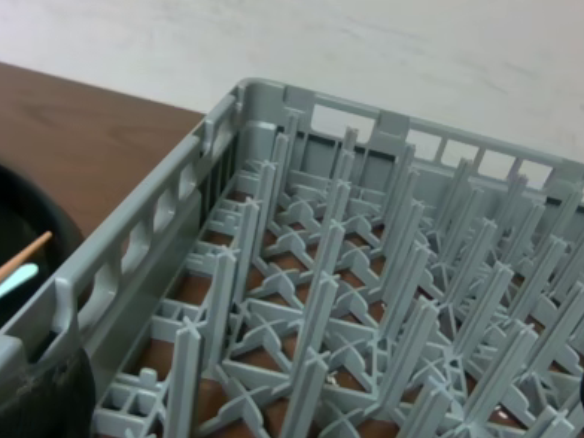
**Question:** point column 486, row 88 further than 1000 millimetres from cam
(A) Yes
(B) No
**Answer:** (B) No

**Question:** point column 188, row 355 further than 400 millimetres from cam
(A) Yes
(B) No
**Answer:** (B) No

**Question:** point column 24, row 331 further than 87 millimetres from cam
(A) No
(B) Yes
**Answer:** (B) Yes

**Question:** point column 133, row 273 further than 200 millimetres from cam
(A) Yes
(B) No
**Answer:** (A) Yes

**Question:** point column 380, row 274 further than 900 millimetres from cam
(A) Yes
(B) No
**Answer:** (B) No

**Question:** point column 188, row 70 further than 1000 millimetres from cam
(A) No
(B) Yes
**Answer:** (A) No

